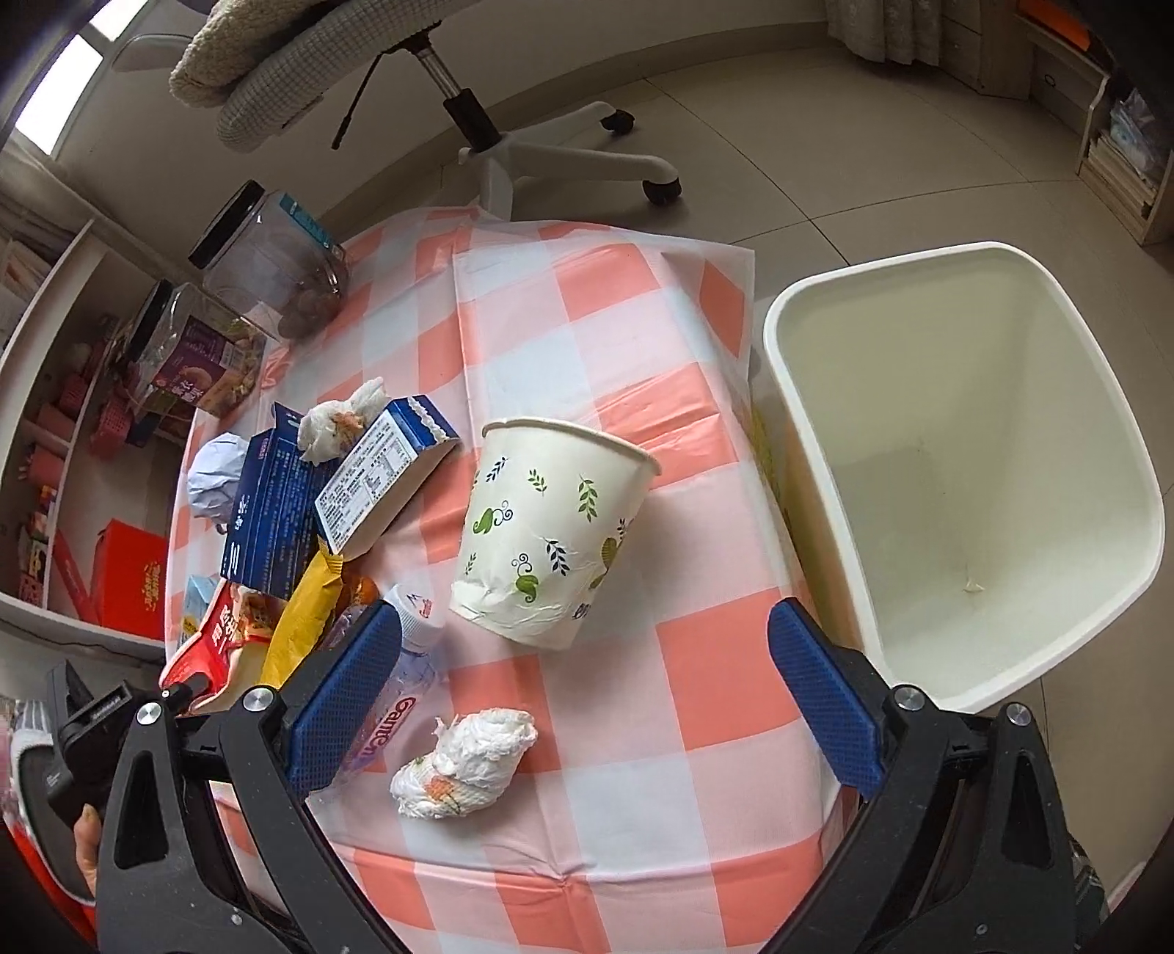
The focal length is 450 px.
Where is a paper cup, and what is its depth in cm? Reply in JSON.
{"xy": [551, 535], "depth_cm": 15.6}
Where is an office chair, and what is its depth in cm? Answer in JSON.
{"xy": [470, 109], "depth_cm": 50.9}
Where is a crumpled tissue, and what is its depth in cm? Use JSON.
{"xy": [466, 764], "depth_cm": 15.6}
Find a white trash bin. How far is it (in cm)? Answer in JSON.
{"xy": [969, 469], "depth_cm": 31.0}
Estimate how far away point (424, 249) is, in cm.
33.0
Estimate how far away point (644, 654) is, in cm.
17.9
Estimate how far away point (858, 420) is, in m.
0.318
